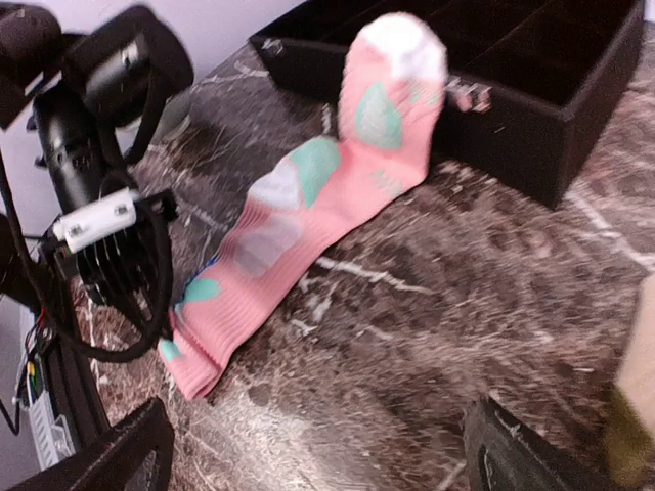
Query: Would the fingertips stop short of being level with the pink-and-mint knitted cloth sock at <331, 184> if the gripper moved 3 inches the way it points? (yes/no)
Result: yes
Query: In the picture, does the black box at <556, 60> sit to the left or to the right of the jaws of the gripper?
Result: right
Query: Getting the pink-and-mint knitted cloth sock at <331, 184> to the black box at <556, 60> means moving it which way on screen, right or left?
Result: right
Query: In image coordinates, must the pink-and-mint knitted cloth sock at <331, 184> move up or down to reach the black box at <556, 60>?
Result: up
